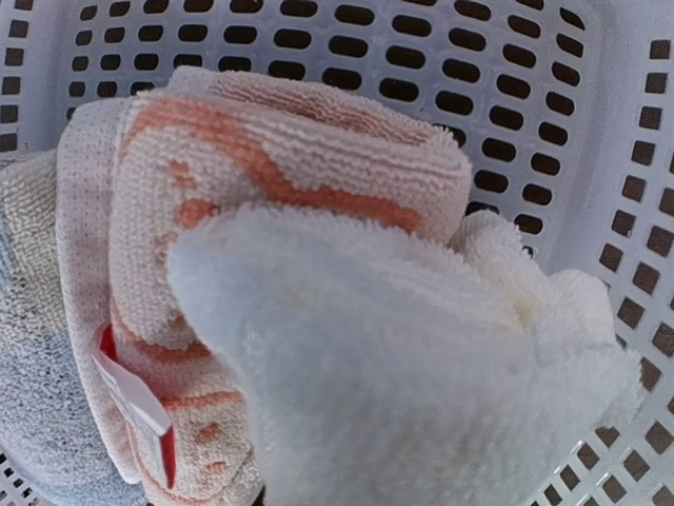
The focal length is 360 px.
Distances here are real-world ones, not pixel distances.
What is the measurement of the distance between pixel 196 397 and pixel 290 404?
0.036m

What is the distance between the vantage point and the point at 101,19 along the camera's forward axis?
0.321 feet

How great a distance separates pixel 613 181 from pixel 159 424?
0.477ft

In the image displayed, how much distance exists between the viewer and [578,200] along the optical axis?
98 millimetres

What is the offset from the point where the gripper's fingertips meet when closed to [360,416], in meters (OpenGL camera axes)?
(0.001, 0.032, 0.047)

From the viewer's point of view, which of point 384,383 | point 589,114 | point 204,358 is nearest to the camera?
point 384,383

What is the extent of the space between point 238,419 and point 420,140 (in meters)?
0.073

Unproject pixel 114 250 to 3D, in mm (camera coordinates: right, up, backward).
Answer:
(-42, 0, -57)

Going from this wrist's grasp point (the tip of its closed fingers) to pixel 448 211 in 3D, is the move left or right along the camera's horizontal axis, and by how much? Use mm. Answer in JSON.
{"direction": "right", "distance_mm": 17}

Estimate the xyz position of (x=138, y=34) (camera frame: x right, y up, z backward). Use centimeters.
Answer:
(-7.4, 7.9, -9.9)

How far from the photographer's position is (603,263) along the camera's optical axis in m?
0.102

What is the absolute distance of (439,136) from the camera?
0.202 ft

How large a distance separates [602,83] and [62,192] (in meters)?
0.147

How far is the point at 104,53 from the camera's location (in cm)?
10.3

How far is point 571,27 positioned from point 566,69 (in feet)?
0.047

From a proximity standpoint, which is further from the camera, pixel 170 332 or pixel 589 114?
pixel 589 114

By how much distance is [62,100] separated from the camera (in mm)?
111

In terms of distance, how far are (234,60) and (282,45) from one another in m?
0.017

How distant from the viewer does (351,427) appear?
0.147 ft

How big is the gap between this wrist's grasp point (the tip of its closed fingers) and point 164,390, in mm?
53

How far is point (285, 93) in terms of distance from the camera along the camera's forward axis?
61mm

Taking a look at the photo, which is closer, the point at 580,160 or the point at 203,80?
the point at 203,80

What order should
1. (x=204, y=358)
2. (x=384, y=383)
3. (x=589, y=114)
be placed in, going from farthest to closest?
(x=589, y=114), (x=204, y=358), (x=384, y=383)

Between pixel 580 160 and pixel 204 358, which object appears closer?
pixel 204 358

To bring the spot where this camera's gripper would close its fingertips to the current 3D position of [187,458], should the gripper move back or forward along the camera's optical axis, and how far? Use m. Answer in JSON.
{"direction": "back", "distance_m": 0.017}

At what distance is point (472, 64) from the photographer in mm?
90

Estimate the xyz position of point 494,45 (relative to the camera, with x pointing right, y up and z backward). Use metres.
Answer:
(0.045, 0.060, -0.086)
